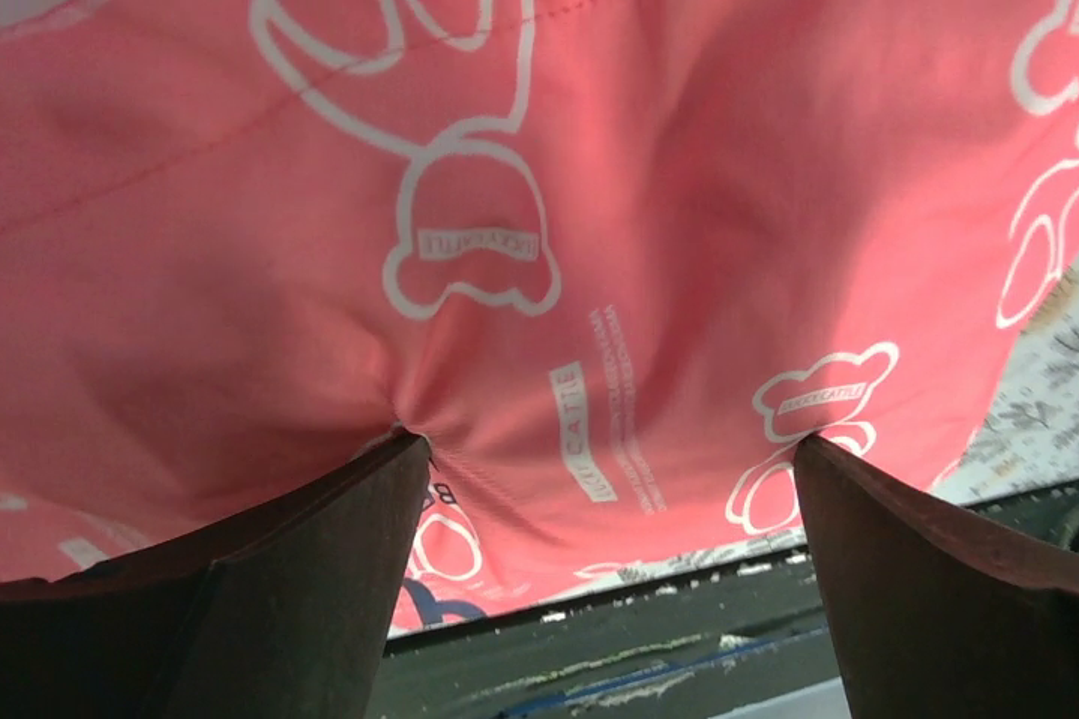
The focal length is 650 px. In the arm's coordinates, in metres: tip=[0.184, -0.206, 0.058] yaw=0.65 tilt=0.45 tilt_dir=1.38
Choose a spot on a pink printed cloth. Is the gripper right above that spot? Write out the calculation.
Pink printed cloth: at (658, 224)
Where the gripper would land: (612, 447)
Gap right in the image: about 0.009 m
Gap up in the image: about 0.052 m
Image right, in the arm's axes = (cos(yaw), sin(yaw)) = (cos(0.65), sin(0.65)) = (0.796, 0.605)
Image up, in the arm's axes = (-sin(yaw), cos(yaw)) = (-0.605, 0.796)
Move = gap right * image right + gap up * image up = 0.009 * (0.796, 0.605) + 0.052 * (-0.605, 0.796) = (-0.024, 0.047) m
Goal = tip + move = (0.184, -0.206) + (-0.024, 0.047) = (0.160, -0.159) m
Length of the move = sqrt((-0.024)^2 + 0.047^2) = 0.053 m
Lined up (within 0.02 m)? 0.053 >= 0.02, so no
